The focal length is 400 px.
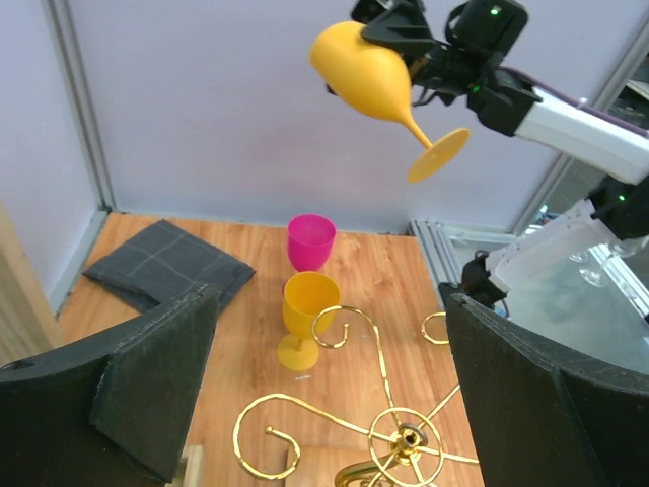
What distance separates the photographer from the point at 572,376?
0.238 ft

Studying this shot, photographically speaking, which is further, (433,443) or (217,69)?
(217,69)

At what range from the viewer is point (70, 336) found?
63.7cm

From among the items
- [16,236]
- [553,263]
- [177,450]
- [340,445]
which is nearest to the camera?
[177,450]

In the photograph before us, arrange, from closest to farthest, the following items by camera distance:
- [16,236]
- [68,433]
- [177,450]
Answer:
[68,433]
[177,450]
[16,236]

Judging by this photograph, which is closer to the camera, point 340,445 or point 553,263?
point 340,445

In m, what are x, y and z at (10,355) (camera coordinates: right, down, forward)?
(-0.238, 0.080, 0.290)

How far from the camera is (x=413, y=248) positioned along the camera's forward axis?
953mm

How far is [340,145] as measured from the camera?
33.80 inches

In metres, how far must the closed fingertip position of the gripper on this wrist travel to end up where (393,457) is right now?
0.206

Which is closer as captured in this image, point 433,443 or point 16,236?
point 16,236

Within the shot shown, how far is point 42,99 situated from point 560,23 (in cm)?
91.8

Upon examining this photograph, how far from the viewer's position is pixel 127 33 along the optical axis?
67.2 cm

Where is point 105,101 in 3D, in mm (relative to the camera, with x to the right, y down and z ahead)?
(-430, -277, 748)

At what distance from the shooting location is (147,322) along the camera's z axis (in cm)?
10.3

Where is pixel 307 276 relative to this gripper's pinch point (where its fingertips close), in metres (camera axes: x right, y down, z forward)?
(-0.035, 0.027, 0.463)

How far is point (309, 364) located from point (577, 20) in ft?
2.625

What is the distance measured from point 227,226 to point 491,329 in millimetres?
833

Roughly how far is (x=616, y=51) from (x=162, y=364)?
1002 millimetres

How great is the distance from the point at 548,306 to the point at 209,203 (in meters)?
0.817

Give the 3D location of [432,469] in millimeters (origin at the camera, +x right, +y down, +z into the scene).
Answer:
(153, 334, 591)

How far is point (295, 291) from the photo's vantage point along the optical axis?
0.618 metres

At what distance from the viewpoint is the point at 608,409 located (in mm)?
61

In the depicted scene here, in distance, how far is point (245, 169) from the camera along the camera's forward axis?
880 mm

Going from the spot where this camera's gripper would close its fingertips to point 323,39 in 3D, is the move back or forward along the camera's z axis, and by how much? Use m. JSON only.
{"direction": "forward", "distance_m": 0.245}

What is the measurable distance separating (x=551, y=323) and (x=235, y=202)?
761 millimetres

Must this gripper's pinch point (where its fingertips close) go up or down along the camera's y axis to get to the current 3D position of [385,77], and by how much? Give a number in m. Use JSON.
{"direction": "up", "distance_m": 0.184}
